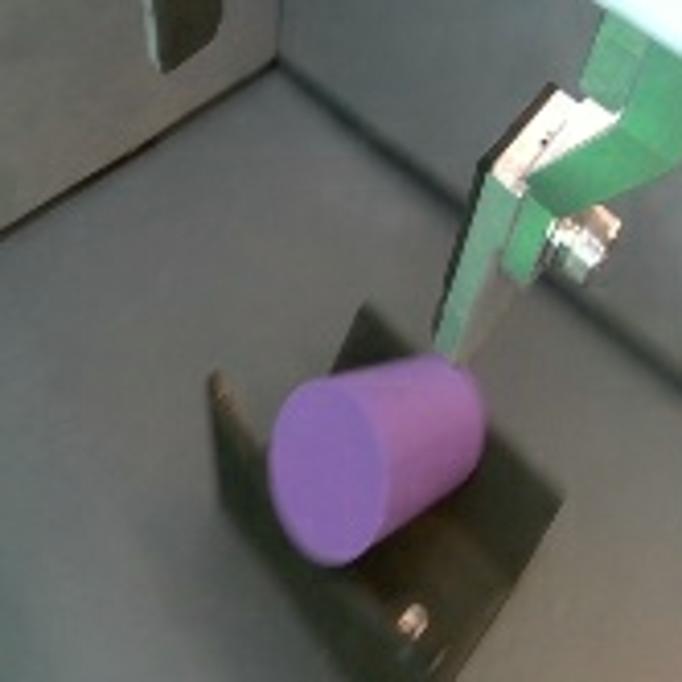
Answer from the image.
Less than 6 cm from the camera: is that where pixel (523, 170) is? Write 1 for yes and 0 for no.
0
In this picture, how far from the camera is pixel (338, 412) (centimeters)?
23.2 cm.
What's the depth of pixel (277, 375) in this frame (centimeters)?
36.2 cm.
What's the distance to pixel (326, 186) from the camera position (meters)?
0.446 m.
